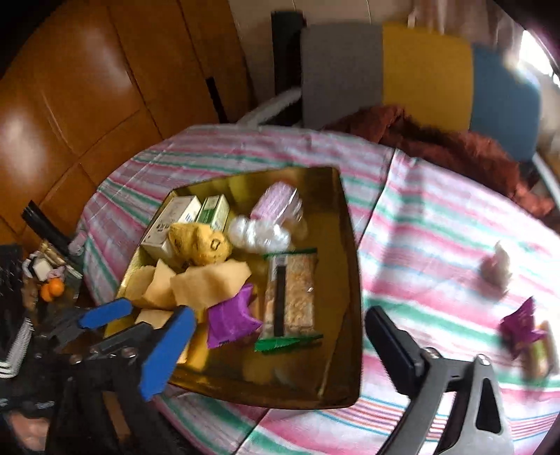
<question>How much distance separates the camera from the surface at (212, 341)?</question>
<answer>Depth: 17.8 cm.</answer>
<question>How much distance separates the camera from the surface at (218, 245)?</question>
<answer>Depth: 23.9 cm.</answer>
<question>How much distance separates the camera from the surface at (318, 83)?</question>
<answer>Depth: 75.9 cm.</answer>
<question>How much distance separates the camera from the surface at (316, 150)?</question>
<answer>Depth: 39.7 cm.</answer>
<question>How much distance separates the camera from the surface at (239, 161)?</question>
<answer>Depth: 42.7 cm.</answer>
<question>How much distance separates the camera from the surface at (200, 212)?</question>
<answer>Depth: 29.8 cm.</answer>
